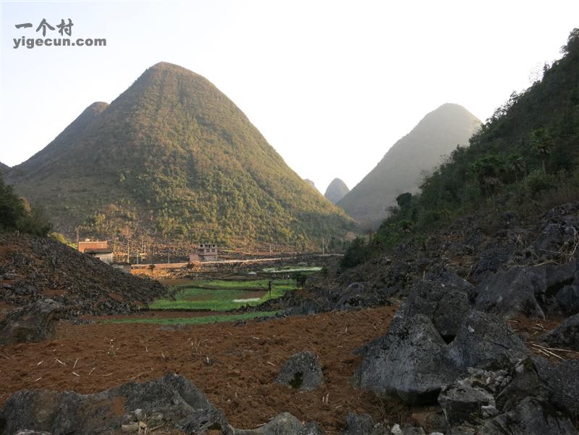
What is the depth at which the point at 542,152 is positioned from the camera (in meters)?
25.3

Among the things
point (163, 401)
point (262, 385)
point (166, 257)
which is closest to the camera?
point (163, 401)

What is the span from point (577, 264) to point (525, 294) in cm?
111

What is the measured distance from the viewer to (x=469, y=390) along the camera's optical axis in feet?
12.5

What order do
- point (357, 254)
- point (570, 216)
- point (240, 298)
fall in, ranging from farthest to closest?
1. point (357, 254)
2. point (240, 298)
3. point (570, 216)

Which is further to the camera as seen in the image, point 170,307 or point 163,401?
point 170,307

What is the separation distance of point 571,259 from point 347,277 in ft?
72.8

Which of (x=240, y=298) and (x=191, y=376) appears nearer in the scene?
(x=191, y=376)

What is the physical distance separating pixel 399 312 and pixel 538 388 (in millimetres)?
3418

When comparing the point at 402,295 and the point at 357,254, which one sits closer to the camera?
the point at 402,295

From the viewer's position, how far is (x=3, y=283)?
21.8 metres

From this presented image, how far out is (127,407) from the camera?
14.7 feet

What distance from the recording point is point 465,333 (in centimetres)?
479

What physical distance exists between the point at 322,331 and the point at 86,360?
4649 millimetres

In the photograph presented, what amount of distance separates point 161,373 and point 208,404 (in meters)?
1.87

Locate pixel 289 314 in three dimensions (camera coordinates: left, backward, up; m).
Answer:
(0.01, -15.29, -3.82)

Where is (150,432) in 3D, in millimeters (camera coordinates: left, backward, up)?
(1371, -3805, -2112)

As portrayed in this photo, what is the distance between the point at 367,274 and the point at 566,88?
28094 millimetres

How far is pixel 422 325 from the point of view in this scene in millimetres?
5215

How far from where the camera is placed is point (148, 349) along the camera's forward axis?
816 centimetres

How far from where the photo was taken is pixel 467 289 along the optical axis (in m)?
8.04

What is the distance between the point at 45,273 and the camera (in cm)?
2555

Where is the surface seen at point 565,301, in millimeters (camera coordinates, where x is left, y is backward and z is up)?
(-4558, -6383, -1392)
